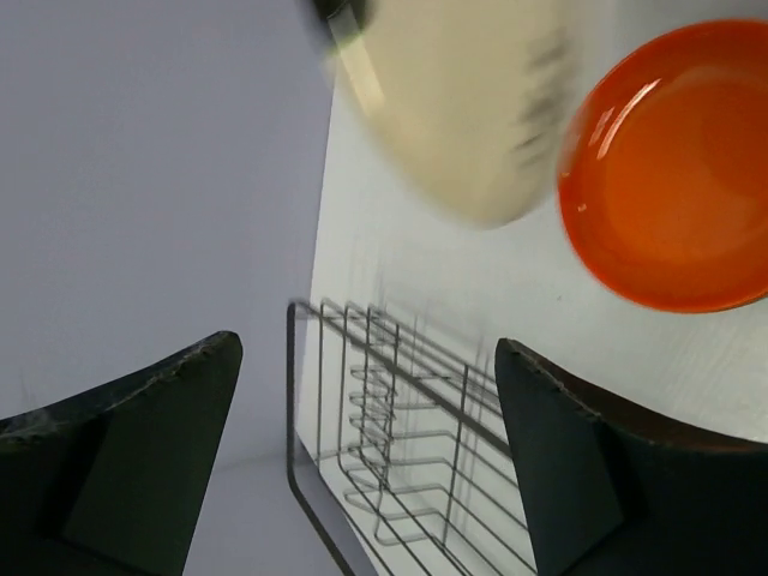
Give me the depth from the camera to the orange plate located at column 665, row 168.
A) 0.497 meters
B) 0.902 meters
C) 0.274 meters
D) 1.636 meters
C)
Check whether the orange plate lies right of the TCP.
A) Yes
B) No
A)
